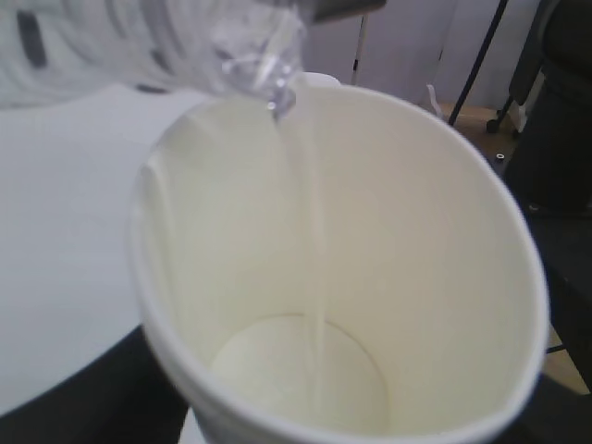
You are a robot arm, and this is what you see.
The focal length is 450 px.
The camera is separated from the spot at column 445, row 90 by 2.093 metres.
The camera depth at the spot at column 425, row 67 is 1.974 metres.
Seen from the camera, the spot at column 43, row 303 lies at a depth of 0.286 metres.
The spot at column 556, row 252 is at a depth of 0.331 metres.
